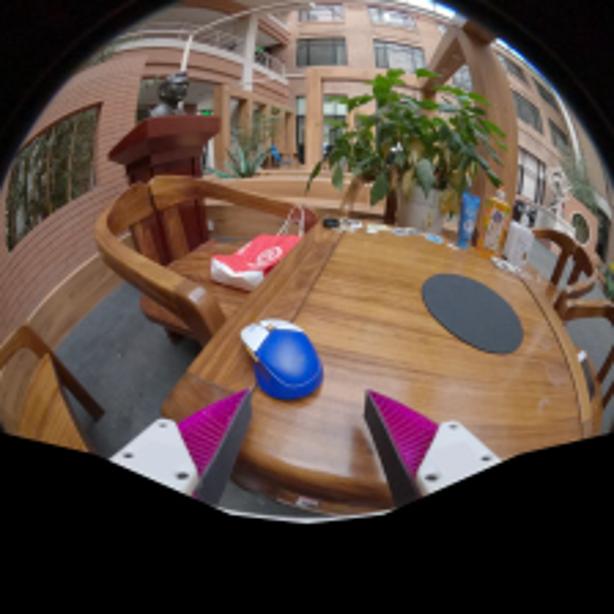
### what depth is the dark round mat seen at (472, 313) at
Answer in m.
0.321 m

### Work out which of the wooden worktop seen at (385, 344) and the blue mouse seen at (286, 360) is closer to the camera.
the blue mouse

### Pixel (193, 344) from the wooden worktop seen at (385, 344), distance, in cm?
96.9 cm

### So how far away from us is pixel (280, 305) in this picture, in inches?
13.1 in

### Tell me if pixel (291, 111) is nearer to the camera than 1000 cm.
yes

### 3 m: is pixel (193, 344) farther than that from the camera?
no

